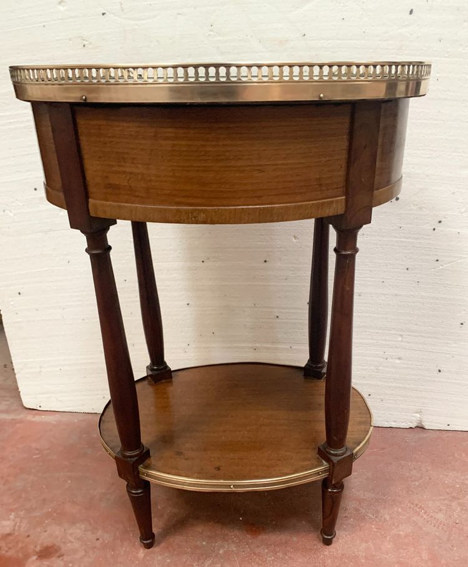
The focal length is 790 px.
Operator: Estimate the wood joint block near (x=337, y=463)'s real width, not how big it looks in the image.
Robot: 4.7 cm
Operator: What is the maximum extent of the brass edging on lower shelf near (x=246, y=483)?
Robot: 36.7 cm
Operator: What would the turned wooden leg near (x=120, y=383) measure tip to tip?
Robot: 44.6 cm
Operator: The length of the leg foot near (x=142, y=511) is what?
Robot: 10.6 cm
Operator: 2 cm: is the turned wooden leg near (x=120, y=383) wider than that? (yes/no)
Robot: Yes
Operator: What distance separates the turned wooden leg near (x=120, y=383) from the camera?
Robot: 110.5 cm
